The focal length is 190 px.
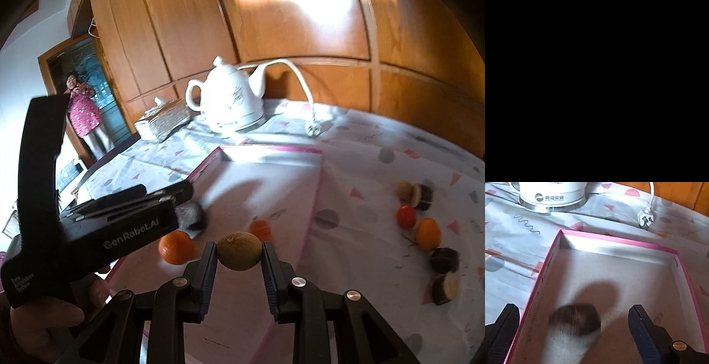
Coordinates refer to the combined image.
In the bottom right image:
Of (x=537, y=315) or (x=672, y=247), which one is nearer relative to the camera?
(x=537, y=315)

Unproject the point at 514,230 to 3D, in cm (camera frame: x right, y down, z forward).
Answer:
(-13.8, -7.0, 29.3)

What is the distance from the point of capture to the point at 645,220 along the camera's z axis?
14.76 inches

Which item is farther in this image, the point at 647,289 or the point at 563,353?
the point at 647,289

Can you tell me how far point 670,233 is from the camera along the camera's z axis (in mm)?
377

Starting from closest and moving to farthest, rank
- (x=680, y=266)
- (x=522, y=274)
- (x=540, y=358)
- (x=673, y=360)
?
(x=673, y=360) → (x=540, y=358) → (x=522, y=274) → (x=680, y=266)

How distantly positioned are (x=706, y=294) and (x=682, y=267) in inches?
2.81

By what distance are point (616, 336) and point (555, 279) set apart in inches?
4.03

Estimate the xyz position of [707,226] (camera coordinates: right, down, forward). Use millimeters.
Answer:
(301, -115, 440)

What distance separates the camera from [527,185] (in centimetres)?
32.9

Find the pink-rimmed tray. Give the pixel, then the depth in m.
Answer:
(618, 241), 0.276 m

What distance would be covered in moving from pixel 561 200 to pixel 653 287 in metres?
0.241

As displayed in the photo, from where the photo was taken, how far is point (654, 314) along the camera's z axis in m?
0.224

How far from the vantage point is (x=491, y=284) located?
0.213 metres

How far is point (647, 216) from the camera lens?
0.369 meters

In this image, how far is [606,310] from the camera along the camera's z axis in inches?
8.53

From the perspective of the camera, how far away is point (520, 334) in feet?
0.506

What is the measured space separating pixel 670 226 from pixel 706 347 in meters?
0.299
